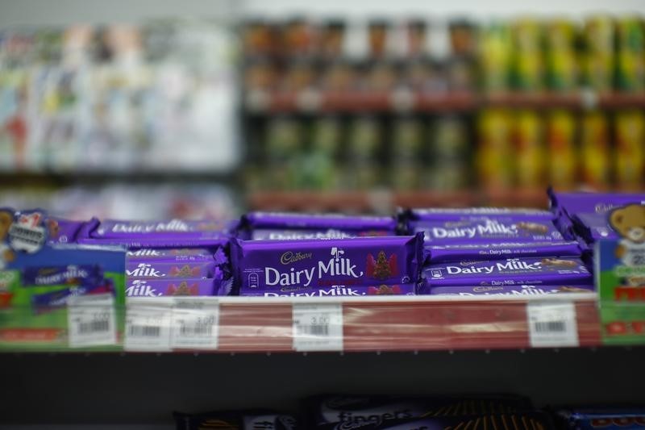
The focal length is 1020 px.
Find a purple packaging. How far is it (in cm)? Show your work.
Pixel: (324, 263)
Edge pixels: (234, 268), (422, 258)
Apparent span = sqrt((422 - 234)^2 + (268 - 258)^2) = 188 px
True span ≈ 20.2 cm
Distance from the camera = focal length * true span / apparent span = 1020 * 20.2 / 188 = 109.6 cm
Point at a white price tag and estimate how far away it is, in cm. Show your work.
Pixel: (91, 320)
Edge pixels: (89, 345), (93, 294)
Apparent span = sqrt((93 - 89)^2 + (345 - 294)^2) = 51 px
True span ≈ 4.9 cm
Distance from the camera = focal length * true span / apparent span = 1020 * 4.9 / 51 = 98.0 cm
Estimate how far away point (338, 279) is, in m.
1.10
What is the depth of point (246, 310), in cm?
100.1
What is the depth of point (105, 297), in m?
1.00
